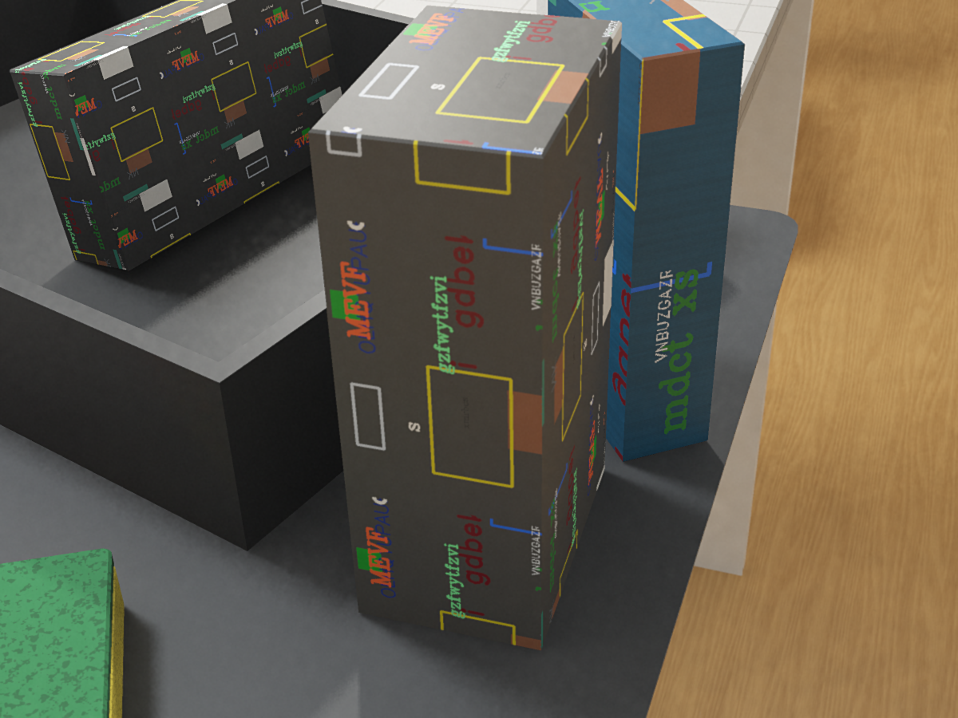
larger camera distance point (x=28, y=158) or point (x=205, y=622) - point (x=28, y=158)
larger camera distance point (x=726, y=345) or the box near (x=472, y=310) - point (x=726, y=345)
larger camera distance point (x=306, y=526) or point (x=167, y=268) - point (x=167, y=268)
